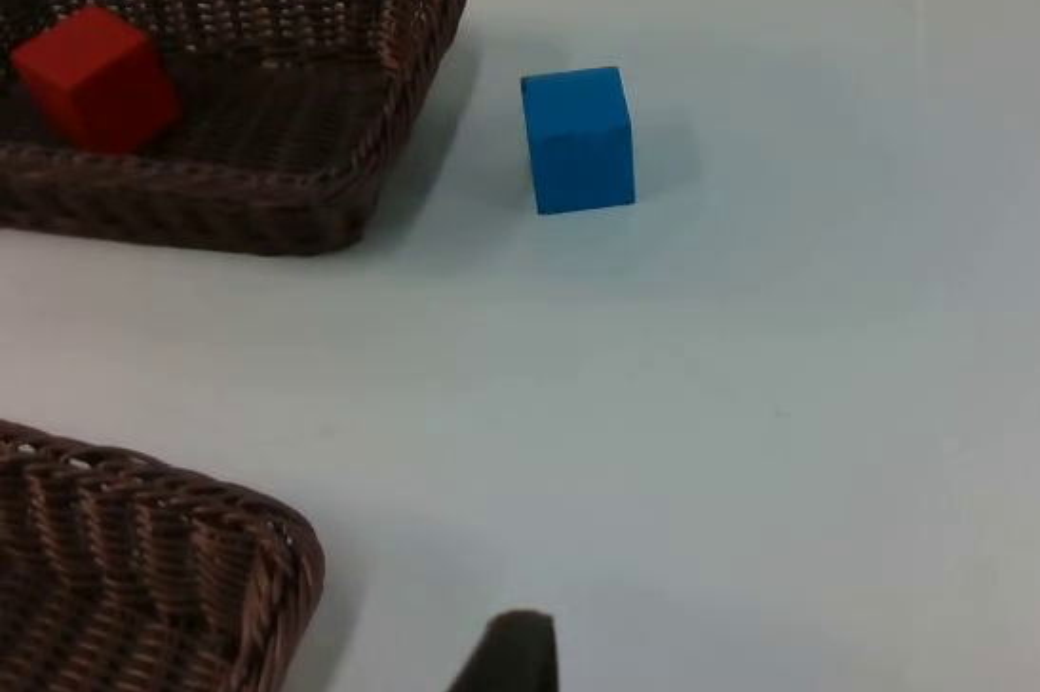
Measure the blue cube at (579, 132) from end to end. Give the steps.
Real size: about 6.9 cm
Edges: (571, 70), (589, 210)
Size in the image = sqrt((589 - 571)^2 + (210 - 70)^2) = 141 px
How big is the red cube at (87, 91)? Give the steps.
Real size: about 6.7 cm
Edges: (46, 118), (155, 49)
Size in the image = sqrt((155 - 46)^2 + (118 - 49)^2) = 129 px
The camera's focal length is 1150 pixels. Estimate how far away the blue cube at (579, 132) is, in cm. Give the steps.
Depth = focal length * real size / size in the image = 1150 * 6.9 / 141 = 56.3 cm
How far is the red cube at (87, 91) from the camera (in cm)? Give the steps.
Depth = focal length * real size / size in the image = 1150 * 6.7 / 129 = 59.7 cm
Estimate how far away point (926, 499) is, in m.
0.460
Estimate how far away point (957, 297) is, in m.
0.530
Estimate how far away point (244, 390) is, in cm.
51.5
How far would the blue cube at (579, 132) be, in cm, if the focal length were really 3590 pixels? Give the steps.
Depth = focal length * real size / size in the image = 3590 * 6.9 / 141 = 175.7 cm
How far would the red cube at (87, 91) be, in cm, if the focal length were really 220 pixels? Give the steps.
Depth = focal length * real size / size in the image = 220 * 6.7 / 129 = 11.4 cm
